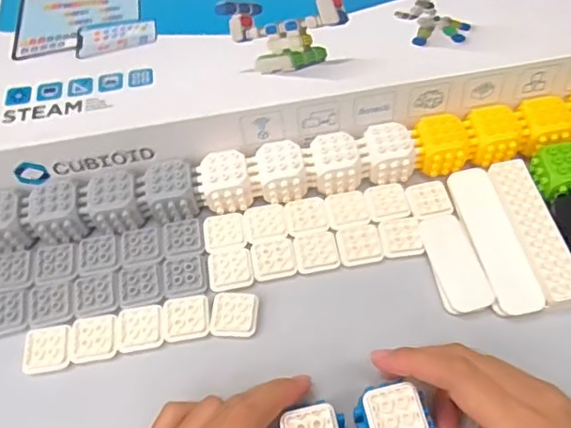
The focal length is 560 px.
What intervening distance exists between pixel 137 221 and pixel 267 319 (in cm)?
11.2

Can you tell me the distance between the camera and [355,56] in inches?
15.19

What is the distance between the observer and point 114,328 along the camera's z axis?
0.350 metres

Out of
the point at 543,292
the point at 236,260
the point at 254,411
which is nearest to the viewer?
the point at 254,411

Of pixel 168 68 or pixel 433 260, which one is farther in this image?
pixel 168 68

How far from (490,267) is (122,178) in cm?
24.4

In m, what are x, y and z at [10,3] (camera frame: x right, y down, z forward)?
(-0.211, -0.162, 0.445)

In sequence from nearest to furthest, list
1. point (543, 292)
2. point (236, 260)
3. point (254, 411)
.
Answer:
1. point (254, 411)
2. point (543, 292)
3. point (236, 260)

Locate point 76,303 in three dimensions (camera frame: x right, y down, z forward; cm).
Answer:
(-13.1, 5.6, 36.0)

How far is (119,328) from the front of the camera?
1.147 ft

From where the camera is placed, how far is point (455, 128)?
1.232ft

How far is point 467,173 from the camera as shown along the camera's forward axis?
38.2 cm

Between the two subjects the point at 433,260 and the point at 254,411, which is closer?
the point at 254,411

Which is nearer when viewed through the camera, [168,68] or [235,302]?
[235,302]

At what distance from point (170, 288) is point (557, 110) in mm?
287

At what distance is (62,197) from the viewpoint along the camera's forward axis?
1.220 feet

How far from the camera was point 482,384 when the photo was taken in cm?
25.3

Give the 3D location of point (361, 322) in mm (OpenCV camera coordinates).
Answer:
(47, 67, 345)

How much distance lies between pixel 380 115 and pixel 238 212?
0.119 m

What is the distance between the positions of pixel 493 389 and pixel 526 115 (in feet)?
0.682

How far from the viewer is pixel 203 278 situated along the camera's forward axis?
36.3 cm

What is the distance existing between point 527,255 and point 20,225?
32.3cm

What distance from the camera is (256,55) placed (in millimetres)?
393
